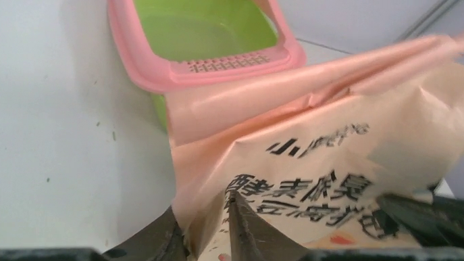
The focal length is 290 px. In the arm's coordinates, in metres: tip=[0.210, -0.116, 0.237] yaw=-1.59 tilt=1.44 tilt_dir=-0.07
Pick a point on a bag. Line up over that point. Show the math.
Bag: pixel (324, 135)
Going straight down, the gripper lands at: (210, 198)
Gap right in the picture: about 0.038 m
Gap up in the picture: about 0.018 m
Picture right, in the arm's axes = (cos(yaw), sin(yaw)) = (cos(-1.59), sin(-1.59)) = (-0.019, -1.000)
Picture up, in the arm's axes = (-sin(yaw), cos(yaw)) = (1.000, -0.019)
Move = gap right * picture right + gap up * picture up = 0.038 * (-0.019, -1.000) + 0.018 * (1.000, -0.019) = (0.017, -0.038) m
Target = tip + move = (0.210, -0.116) + (0.017, -0.038) = (0.227, -0.154) m
Length of the move = sqrt(0.017^2 + (-0.038)^2) = 0.042 m
Lined up before the move (within 0.02 m)? 0.042 >= 0.02, so no
